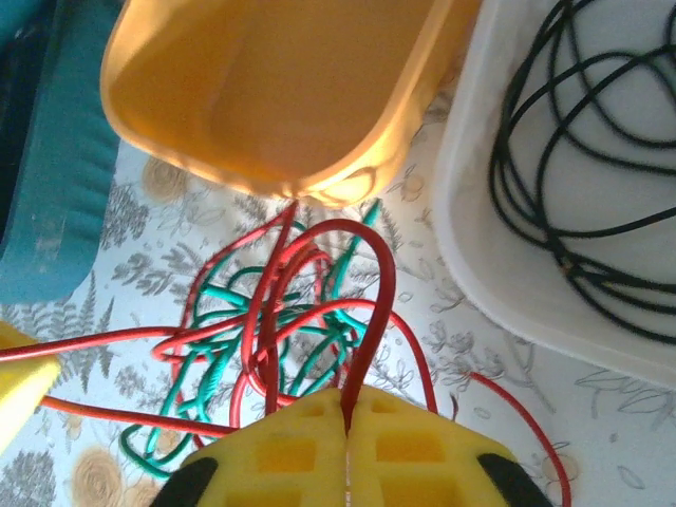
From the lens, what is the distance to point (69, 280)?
0.841 ft

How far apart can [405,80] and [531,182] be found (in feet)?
0.265

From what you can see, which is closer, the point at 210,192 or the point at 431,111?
the point at 431,111

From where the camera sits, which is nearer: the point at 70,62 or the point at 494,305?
the point at 494,305

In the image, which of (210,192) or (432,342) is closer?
(432,342)

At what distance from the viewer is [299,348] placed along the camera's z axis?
0.215 metres

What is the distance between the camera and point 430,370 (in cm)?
19.1

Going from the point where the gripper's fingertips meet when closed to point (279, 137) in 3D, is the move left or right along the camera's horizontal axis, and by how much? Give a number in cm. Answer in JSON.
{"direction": "left", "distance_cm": 3.7}

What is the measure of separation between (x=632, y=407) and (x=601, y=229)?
0.073m

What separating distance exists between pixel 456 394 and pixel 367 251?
80 millimetres

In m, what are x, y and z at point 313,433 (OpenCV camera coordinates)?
(-0.005, 0.031, 0.071)

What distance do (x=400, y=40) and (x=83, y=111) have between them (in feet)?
0.640

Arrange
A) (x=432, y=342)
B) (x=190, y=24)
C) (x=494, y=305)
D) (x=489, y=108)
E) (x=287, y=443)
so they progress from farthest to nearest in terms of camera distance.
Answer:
(x=190, y=24), (x=432, y=342), (x=489, y=108), (x=494, y=305), (x=287, y=443)

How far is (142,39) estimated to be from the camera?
216mm

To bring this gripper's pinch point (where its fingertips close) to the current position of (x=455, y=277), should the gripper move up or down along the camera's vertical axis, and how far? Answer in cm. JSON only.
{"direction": "up", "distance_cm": 2.8}

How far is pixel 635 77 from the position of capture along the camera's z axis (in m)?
0.180

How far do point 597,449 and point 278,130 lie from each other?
21.9 centimetres

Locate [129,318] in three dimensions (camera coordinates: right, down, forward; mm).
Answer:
(-132, 41, 256)

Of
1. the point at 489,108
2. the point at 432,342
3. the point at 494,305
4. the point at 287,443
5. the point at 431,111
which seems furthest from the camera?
the point at 431,111

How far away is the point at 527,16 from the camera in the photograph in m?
0.189

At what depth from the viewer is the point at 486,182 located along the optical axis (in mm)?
196

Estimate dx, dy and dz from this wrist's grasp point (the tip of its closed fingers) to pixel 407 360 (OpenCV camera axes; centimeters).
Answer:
(3.0, 1.5, 10.2)

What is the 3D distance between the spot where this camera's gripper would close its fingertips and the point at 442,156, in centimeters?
9.0

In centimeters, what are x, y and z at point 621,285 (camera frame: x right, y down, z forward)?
(11.5, 1.3, 16.8)

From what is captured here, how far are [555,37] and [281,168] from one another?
0.151 meters

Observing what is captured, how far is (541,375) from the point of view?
0.175m

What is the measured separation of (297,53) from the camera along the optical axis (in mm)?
244
